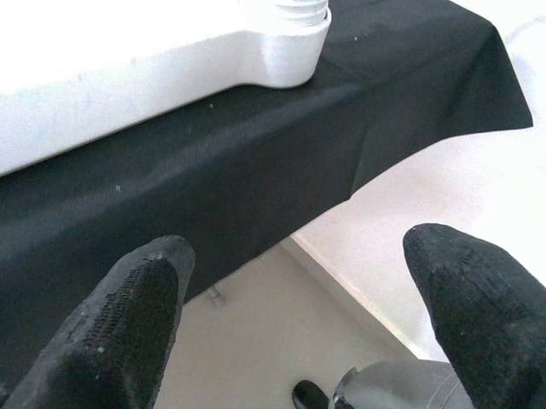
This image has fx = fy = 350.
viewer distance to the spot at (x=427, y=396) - 31.9 centimetres.
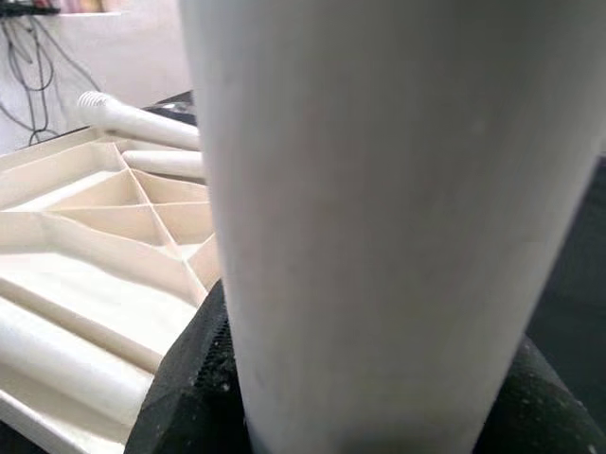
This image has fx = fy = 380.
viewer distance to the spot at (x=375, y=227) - 4.8 centimetres.
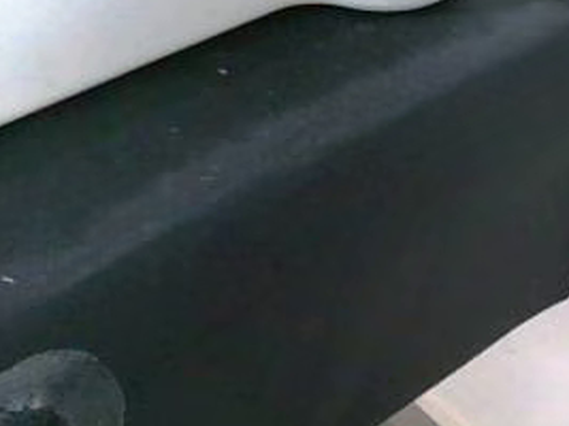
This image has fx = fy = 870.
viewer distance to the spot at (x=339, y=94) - 23.8 centimetres.
